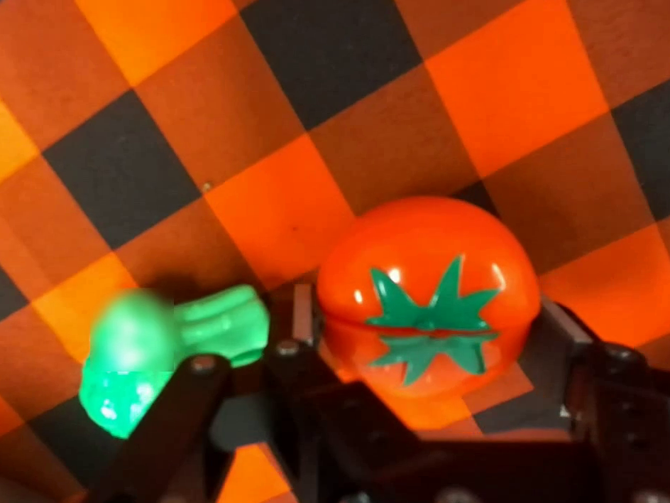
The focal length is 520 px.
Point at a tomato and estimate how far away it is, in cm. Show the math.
Pixel: (427, 288)
Endpoints: (320, 305), (538, 287)
Apparent span = √((538 − 320)² + (305 − 287)²) = 219 px
Actual span ≈ 6.0 cm
Distance from the camera = focal length × actual span / apparent span = 520 × 6.0 / 219 = 14.2 cm
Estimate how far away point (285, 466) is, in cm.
12.1
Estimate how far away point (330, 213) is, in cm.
17.3
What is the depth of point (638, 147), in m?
0.155
